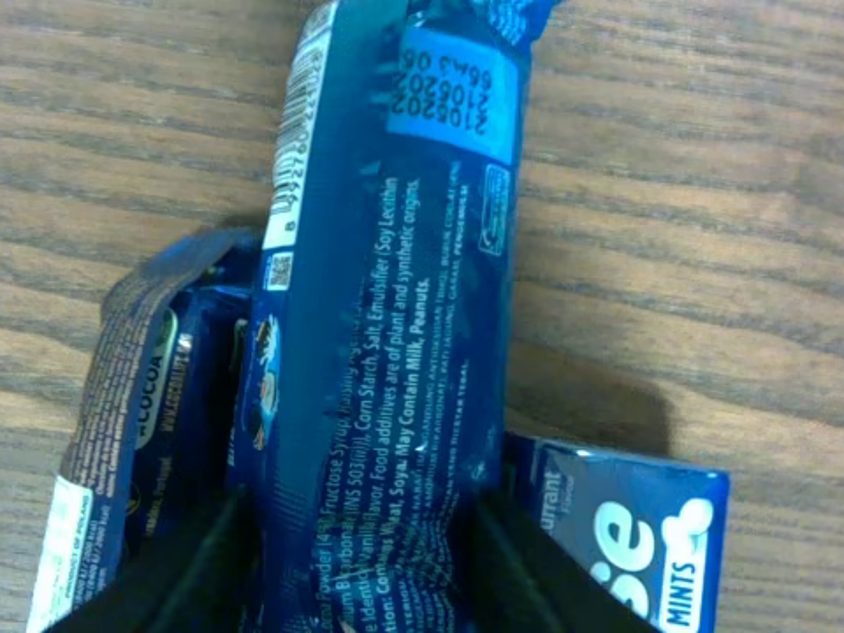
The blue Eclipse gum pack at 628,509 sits 4.8 cm from the gripper's fingertips.
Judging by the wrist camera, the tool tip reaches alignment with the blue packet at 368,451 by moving up.
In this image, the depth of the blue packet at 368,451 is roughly 8.1 cm.
